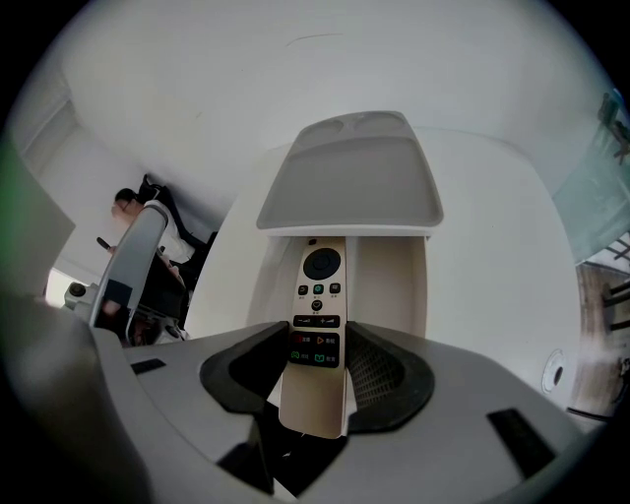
(1) How much distance separates the camera from the spot at (255, 192)? Say it as you would aloud.
Solution: Thirty-seven centimetres.
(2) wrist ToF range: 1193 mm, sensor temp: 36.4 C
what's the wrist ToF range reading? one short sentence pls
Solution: The wrist ToF range reads 1193 mm.
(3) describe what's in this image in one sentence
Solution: A wide-angle wrist view shows a two-jaw gripper with dark pads at a remote control over an open pale container on a white table, with a grey tray-like piece behind it and a person sitting off to the left.
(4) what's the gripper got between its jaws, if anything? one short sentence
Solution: A light gold remote control with dark buttons is between the jaws.
(5) Please tell me the depth of the spot at (324, 335) as seen from the camera. Say it as you would aloud.
Solution: Nine centimetres.
(6) The spot at (250, 289) nearer to the lens than the remote control at (316, 295)? (Y/N)
Solution: N.
(7) 27 centimetres: is the spot at (335, 264) farther than that from the camera? (Y/N)
Solution: N.
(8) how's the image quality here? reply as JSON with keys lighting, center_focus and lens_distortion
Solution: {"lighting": "bright", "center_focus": "fairly sharp", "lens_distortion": "strong fisheye with dark corners"}
